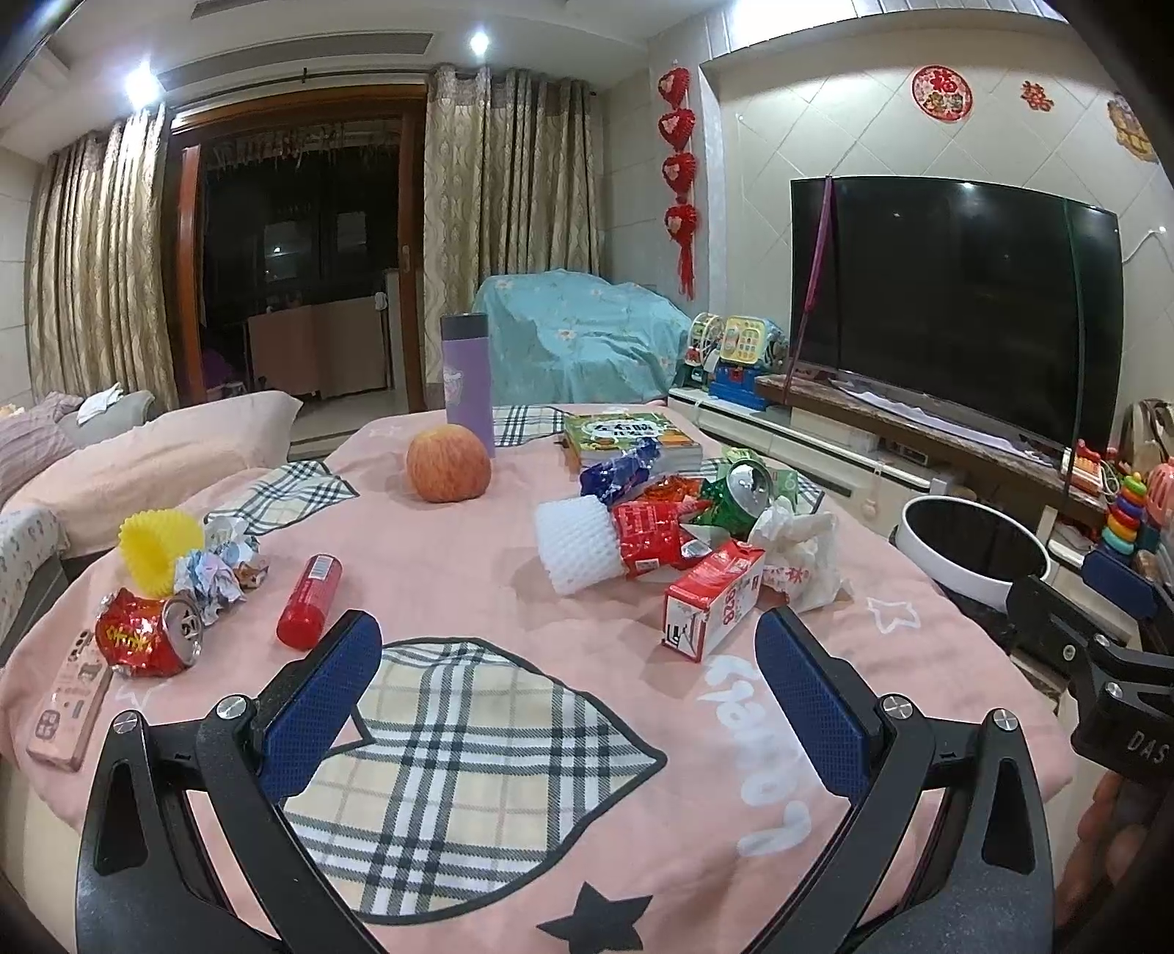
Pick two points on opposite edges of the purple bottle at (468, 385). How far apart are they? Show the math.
Physical size ≈ 6.0 cm
Endpoints: (445, 387), (491, 385)
Size in pixels = √((491 - 445)² + (387 - 385)²) = 46 px
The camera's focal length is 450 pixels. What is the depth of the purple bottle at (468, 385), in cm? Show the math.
Depth = focal length · physical size / size in pixels = 450 · 6.0 / 46 = 58.7 cm
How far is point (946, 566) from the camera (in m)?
0.292
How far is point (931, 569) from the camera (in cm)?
31.0
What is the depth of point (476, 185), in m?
2.112
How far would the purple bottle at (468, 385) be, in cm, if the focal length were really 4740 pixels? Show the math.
Depth = focal length · physical size / size in pixels = 4740 · 6.0 / 46 = 618.3 cm
